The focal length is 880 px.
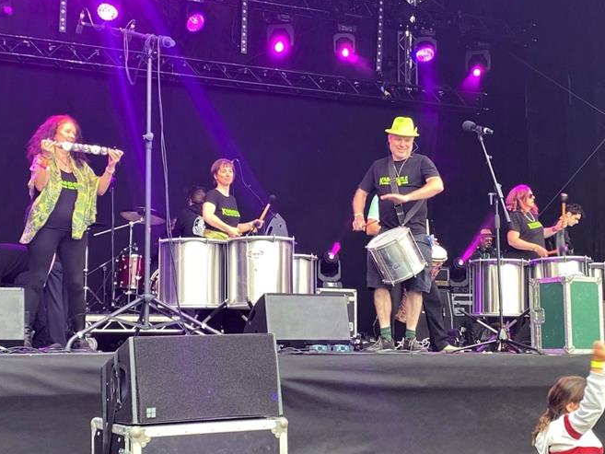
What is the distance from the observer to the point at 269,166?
516 inches

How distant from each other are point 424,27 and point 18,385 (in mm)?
10462

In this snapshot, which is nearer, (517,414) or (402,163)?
(517,414)

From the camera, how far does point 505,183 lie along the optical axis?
14.3 meters

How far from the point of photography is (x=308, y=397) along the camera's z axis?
14.5 feet

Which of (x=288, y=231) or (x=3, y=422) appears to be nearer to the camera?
(x=3, y=422)

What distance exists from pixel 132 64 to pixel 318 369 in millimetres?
8454

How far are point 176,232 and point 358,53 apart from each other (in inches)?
175

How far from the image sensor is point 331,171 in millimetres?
13544

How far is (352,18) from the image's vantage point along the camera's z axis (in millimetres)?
12961

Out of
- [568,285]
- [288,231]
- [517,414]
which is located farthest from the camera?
[288,231]

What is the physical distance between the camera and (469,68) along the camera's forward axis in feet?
45.4

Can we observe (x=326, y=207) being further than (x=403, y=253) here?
Yes

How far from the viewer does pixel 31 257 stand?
617cm

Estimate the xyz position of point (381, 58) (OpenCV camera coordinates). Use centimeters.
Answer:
(116, -248, 1312)

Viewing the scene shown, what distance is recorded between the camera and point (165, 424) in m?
3.22

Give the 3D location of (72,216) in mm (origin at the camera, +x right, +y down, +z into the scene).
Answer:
(-1631, -72, 6221)

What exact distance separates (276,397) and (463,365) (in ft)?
5.78

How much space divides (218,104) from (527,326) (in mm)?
5581

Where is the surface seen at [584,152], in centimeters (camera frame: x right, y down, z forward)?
(399, -106, 1269)

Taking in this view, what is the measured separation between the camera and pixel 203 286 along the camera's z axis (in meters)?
7.94

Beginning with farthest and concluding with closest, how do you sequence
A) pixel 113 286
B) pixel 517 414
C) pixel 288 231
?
pixel 288 231 → pixel 113 286 → pixel 517 414

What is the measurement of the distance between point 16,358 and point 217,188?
18.5 feet
